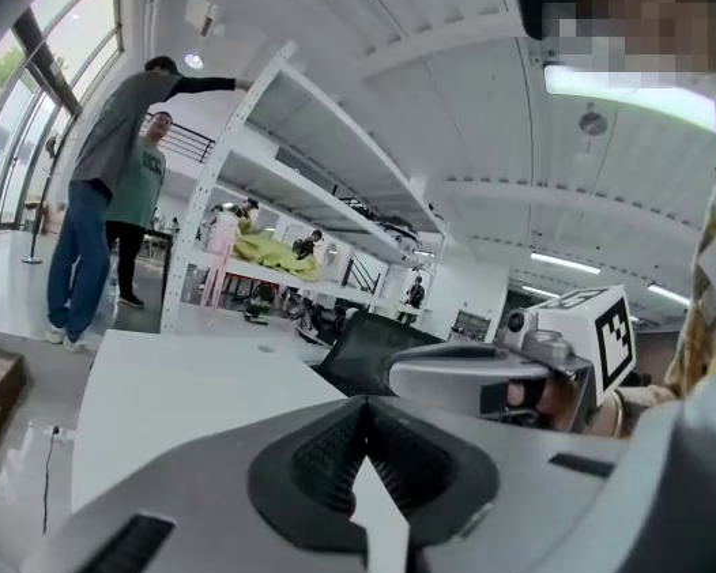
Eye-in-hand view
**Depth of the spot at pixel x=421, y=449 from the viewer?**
About 6.1 cm

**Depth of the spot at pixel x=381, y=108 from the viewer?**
About 171.4 cm

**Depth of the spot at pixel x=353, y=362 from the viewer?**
About 91.8 cm

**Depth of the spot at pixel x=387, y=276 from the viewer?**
About 235.0 cm

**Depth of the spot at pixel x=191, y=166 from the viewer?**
About 374.3 cm

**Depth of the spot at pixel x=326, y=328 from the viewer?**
About 131.1 cm

